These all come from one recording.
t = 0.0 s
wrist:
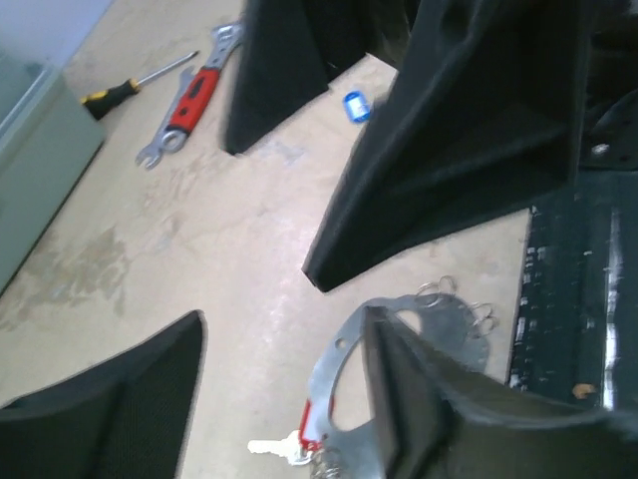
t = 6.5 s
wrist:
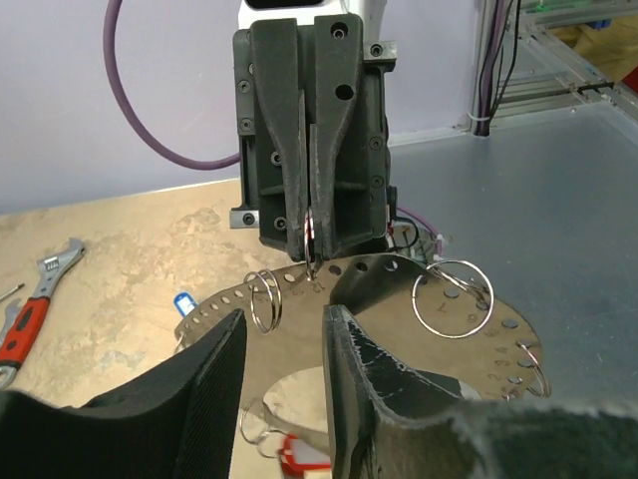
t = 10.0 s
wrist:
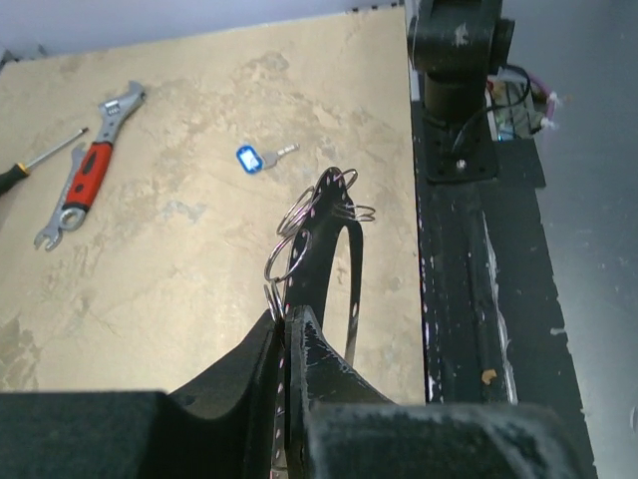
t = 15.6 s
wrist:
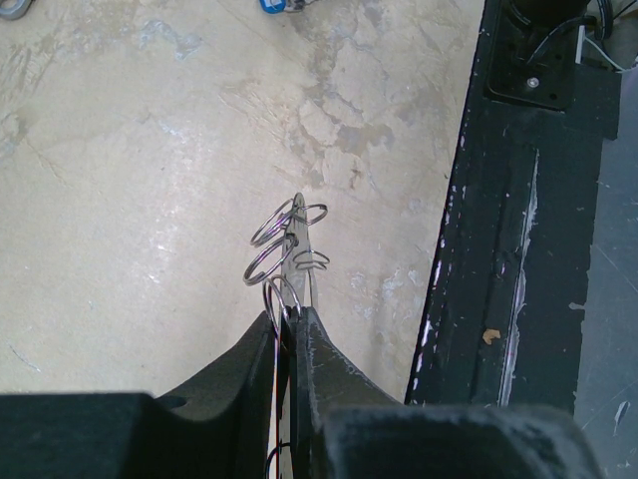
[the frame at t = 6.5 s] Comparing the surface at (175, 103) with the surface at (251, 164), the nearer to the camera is the surface at (251, 164).
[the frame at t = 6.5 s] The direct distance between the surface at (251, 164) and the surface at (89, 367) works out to 42 centimeters.
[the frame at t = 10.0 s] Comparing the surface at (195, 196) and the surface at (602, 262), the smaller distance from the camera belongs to the surface at (602, 262).
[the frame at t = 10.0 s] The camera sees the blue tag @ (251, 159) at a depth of 52 centimeters.
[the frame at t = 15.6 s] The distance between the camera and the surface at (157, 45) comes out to 37 centimeters.
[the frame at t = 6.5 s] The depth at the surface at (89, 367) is 51 centimeters.
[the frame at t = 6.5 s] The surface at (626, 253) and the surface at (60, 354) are 71 centimeters apart.
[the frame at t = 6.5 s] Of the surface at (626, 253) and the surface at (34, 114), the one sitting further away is the surface at (34, 114).
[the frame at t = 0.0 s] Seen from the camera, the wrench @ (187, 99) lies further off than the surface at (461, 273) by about 17 centimeters.
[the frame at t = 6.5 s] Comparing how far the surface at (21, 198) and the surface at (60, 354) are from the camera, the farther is the surface at (21, 198).
